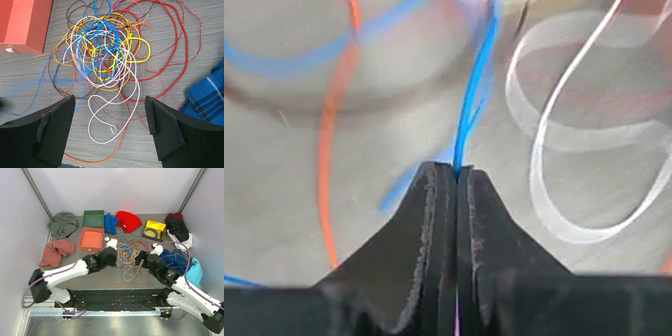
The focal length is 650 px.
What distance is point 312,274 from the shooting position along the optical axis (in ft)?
1.038

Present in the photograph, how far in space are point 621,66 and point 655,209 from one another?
0.259 ft

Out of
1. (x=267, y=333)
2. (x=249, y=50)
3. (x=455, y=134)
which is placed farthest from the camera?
(x=455, y=134)

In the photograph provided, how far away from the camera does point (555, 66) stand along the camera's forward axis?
33.3cm

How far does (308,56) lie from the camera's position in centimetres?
30.9

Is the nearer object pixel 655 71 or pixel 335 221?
pixel 335 221

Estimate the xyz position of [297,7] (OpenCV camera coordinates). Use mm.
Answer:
(-72, -77, 307)

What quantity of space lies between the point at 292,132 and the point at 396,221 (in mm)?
214

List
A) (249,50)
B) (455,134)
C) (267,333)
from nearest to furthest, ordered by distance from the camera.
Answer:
(267,333)
(249,50)
(455,134)

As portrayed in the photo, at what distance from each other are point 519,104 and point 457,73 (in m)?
0.036

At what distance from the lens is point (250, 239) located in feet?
1.017

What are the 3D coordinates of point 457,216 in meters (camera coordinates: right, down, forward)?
(0.002, 0.008, 0.111)

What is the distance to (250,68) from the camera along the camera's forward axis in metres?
0.305

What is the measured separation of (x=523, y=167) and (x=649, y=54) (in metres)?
0.093

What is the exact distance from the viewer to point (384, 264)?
0.089m

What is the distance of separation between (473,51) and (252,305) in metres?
0.297

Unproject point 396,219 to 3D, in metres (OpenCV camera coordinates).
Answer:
(-0.009, 0.008, 0.109)

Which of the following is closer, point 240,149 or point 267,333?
point 267,333

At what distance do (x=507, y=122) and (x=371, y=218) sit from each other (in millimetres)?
83

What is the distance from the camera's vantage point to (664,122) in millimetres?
346

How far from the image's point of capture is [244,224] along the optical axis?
0.309 m

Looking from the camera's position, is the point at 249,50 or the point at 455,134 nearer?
the point at 249,50

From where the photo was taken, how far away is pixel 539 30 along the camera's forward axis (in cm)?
32.9
